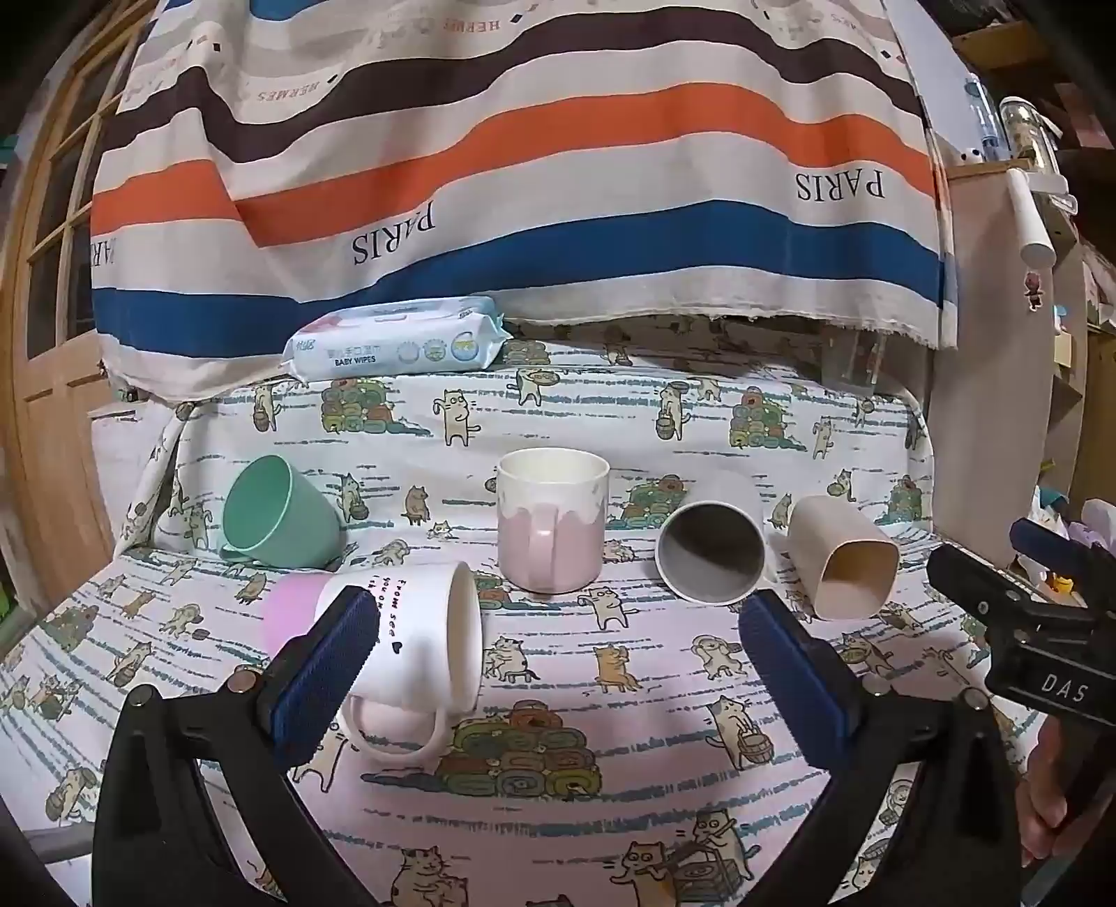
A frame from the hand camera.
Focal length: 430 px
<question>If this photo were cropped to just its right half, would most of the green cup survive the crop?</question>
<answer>no</answer>
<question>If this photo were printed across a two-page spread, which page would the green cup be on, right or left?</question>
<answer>left</answer>
